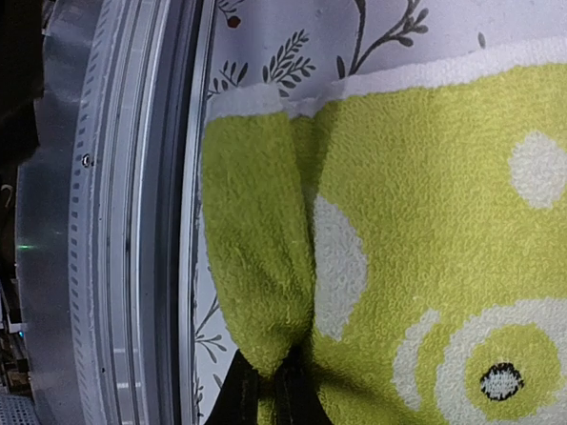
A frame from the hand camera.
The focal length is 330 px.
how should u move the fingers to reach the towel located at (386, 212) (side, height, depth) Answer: It needs 2.7 centimeters to the right, 5.3 centimeters up and 0.0 centimeters forward.
